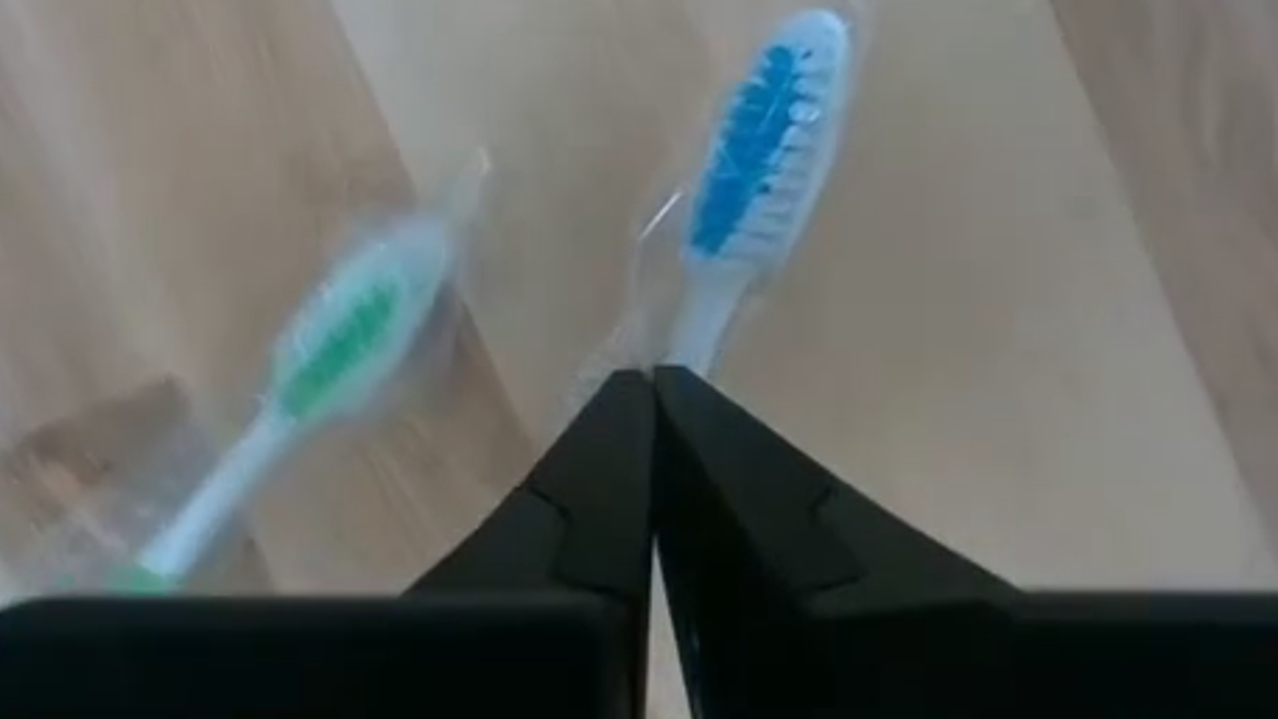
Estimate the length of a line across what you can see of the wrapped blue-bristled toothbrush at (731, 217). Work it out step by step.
Real span ≈ 1.7 cm
Edges: (684, 185), (788, 256)
Span in pixels = √((788 − 684)² + (256 − 185)²) = 126 px
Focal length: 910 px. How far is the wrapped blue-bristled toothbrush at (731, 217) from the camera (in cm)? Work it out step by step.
Depth = focal length × real span ÷ span in pixels = 910 × 1.7 ÷ 126 = 12.3 cm
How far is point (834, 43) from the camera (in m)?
0.12
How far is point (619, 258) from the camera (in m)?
0.12
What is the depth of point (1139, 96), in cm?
11.8
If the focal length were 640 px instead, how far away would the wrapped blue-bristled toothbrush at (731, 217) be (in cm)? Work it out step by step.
Depth = focal length × real span ÷ span in pixels = 640 × 1.7 ÷ 126 = 8.6 cm
